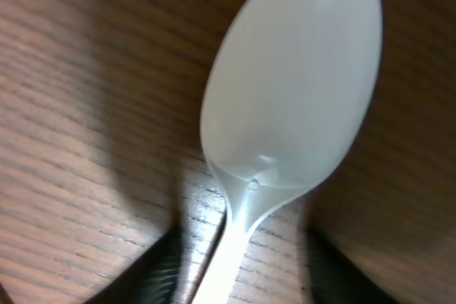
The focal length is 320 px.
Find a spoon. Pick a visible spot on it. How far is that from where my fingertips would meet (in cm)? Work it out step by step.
Where the fingertips would meet: pixel (237, 243), depth ≈ 9.5 cm
Spoon: pixel (294, 74), depth ≈ 7.2 cm
Ahead = object depth − fingertip depth = 7.2 − 9.5 = -2.3 cm
Right of the fingertips ≈ 1.3 cm
Down from the fingertips ≈ -4.7 cm
Distance = √(ahead² + right² + down²) = √((-2.3)² + 1.3² + (-4.7)²) = 5.4 cm
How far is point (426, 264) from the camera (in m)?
0.102
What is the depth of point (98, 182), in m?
0.088
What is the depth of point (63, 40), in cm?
7.1
